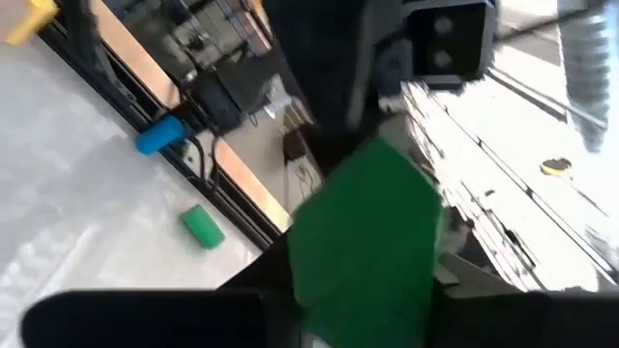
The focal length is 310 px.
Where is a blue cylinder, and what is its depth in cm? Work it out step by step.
Pixel: (166, 131)
Endpoints: (136, 147), (181, 123)
Size in pixels = √((181 - 136)² + (147 - 123)²) = 51 px
Real size ≈ 6.8 cm
Depth = focal length × real size / size in pixels = 310 × 6.8 / 51 = 41.3 cm
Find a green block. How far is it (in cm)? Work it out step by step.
Pixel: (198, 221)
Endpoints: (189, 210), (217, 245)
Size in pixels = √((217 - 189)² + (245 - 210)²) = 45 px
Real size ≈ 6.4 cm
Depth = focal length × real size / size in pixels = 310 × 6.4 / 45 = 44.1 cm
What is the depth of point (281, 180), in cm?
328.1
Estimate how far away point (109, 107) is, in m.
0.42
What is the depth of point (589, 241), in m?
2.73
